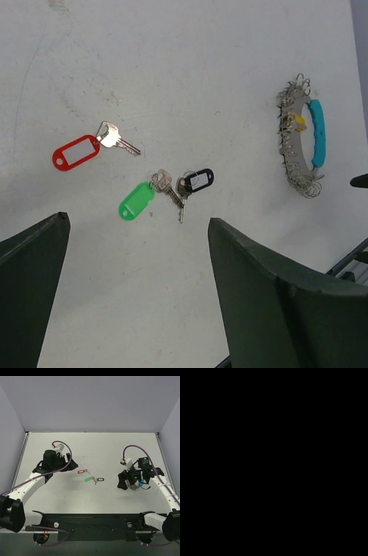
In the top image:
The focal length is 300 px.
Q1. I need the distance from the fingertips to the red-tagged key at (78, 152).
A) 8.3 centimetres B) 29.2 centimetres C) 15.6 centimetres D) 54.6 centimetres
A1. C

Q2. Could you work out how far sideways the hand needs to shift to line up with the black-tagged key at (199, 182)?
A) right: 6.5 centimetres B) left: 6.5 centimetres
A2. A

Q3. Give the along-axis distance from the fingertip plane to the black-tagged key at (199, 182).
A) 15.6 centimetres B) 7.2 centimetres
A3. A

